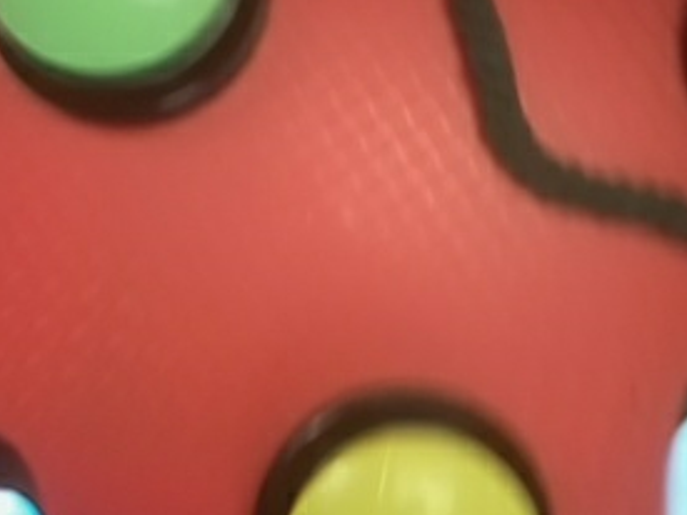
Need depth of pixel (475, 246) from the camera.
around 255 millimetres
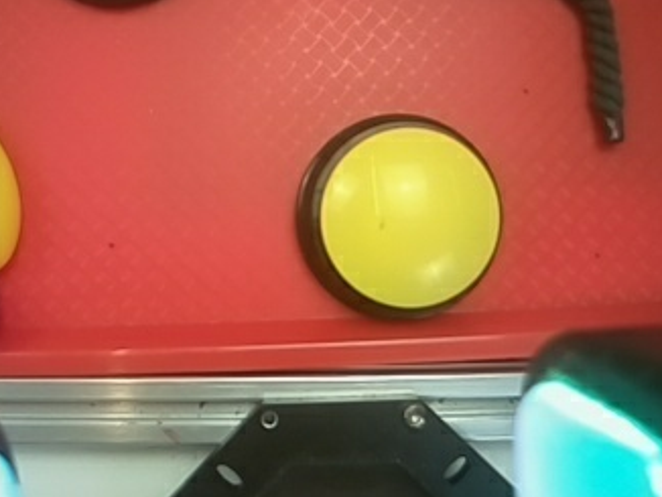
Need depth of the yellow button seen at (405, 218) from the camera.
around 265 millimetres
